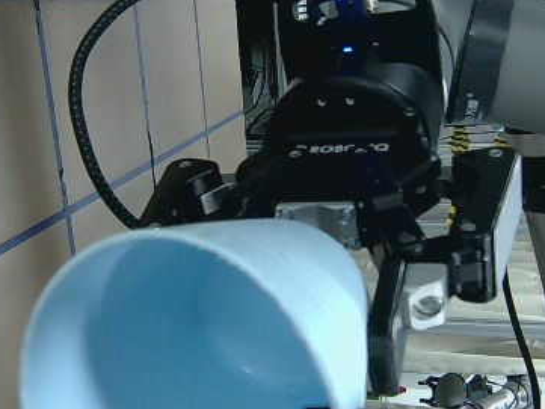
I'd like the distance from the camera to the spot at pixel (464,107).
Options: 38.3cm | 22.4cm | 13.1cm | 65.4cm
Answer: 38.3cm
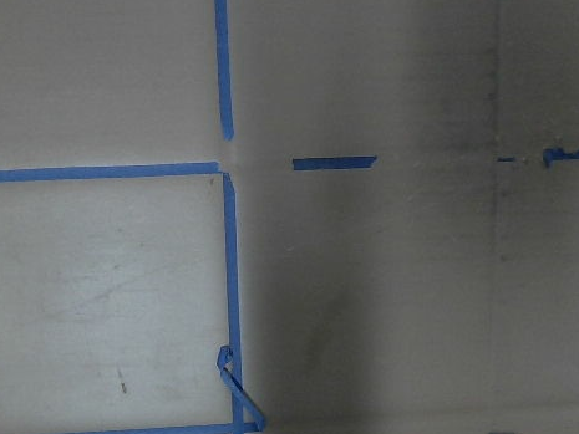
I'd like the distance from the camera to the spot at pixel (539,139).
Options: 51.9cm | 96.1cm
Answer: 51.9cm
